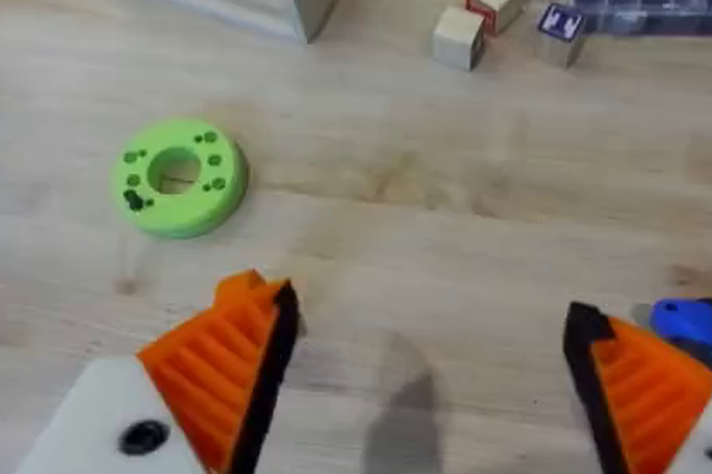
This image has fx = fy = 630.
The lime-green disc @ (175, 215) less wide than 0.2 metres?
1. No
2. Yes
2

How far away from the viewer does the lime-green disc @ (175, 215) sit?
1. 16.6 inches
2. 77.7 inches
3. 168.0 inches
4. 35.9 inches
1

